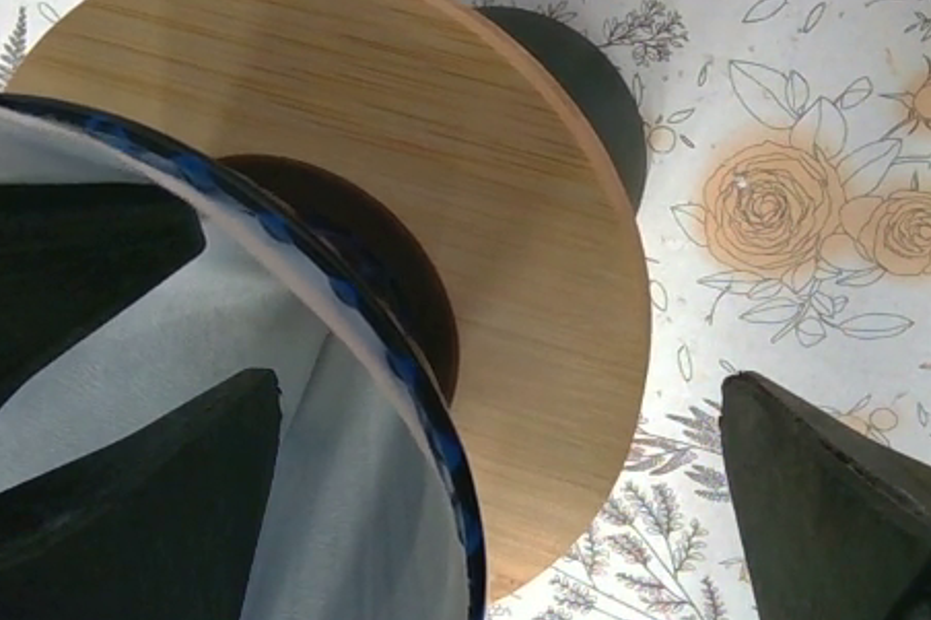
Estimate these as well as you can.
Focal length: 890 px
(1) State the distance between the gripper fingertips and the round wooden collar at pixel (x=309, y=60). (in inches) Format: JSON
Solution: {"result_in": 2.4}
